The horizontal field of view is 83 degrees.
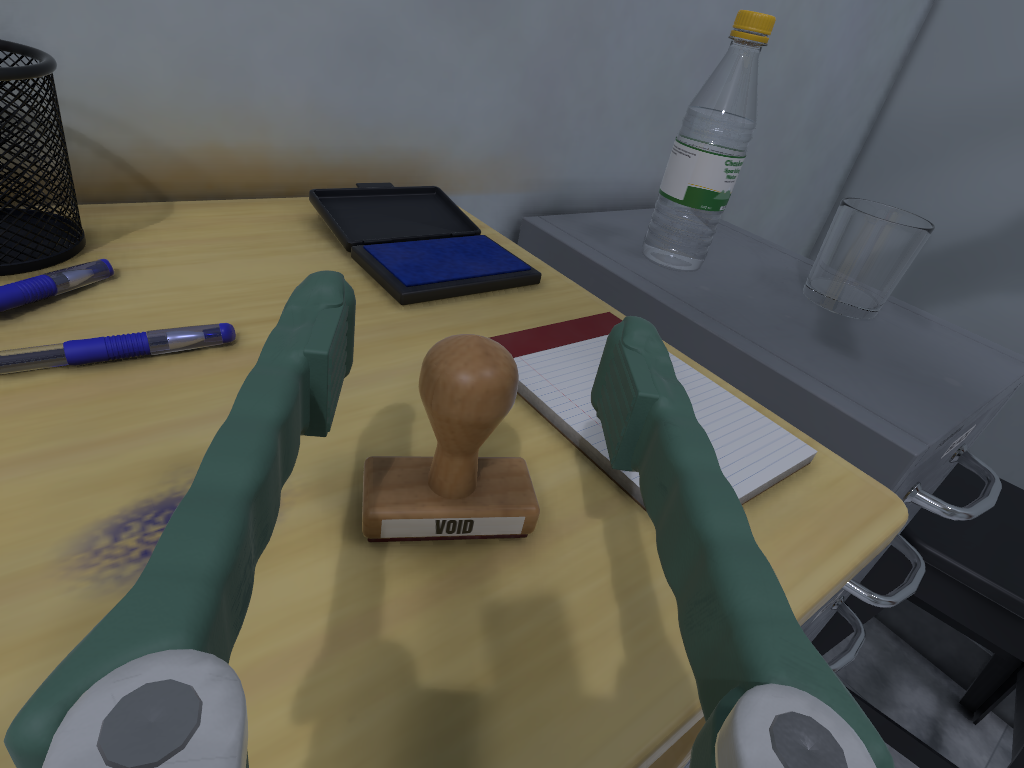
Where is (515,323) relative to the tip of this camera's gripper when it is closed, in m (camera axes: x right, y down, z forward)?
(0.012, -0.026, 0.178)

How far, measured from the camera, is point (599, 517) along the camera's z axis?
23.1 cm

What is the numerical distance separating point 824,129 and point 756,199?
0.160 metres

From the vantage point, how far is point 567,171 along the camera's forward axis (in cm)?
64.2

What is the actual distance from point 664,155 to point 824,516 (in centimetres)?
58.3

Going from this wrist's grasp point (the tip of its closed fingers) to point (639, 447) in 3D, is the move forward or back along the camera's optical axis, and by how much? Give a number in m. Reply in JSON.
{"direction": "back", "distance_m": 0.025}

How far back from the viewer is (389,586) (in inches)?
7.42

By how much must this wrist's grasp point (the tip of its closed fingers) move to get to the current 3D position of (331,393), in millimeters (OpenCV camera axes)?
(-34, 14, -35)

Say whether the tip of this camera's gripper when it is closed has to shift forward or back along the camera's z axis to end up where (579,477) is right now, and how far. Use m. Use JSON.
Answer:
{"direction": "forward", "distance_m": 0.073}

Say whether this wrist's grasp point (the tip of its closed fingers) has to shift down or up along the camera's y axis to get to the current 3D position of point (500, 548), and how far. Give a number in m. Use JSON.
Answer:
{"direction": "down", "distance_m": 0.071}

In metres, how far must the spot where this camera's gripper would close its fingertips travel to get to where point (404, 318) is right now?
0.169

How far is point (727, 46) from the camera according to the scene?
68.6cm

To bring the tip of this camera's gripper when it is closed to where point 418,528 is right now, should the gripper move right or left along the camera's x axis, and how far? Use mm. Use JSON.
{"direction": "left", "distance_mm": 22}

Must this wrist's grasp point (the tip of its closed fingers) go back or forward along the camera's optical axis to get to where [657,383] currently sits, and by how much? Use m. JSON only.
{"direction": "back", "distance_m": 0.027}

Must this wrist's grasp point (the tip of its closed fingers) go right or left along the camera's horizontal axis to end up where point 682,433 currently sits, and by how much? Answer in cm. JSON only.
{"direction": "right", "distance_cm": 4.9}

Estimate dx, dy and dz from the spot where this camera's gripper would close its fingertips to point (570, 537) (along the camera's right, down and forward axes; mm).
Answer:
(32, 70, 44)

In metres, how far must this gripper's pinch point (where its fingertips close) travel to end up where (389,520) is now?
0.067

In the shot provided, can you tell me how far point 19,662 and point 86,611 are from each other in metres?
0.017

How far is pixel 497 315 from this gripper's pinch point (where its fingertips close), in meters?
0.185

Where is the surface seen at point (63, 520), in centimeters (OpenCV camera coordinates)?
(-14.5, 4.4, 18.7)
